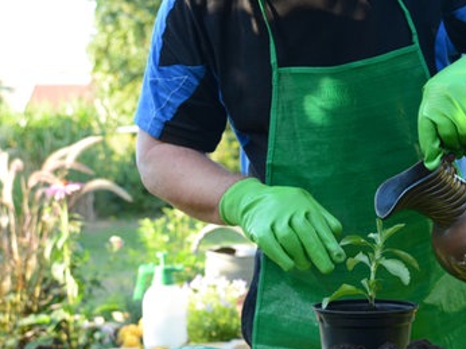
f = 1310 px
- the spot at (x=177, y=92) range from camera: 213 centimetres.
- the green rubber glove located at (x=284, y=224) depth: 189 centimetres.
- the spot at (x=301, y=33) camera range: 206 centimetres.
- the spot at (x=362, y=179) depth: 204 centimetres.
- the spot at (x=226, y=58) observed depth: 211 centimetres.
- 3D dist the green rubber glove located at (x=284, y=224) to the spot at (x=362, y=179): 20 centimetres.
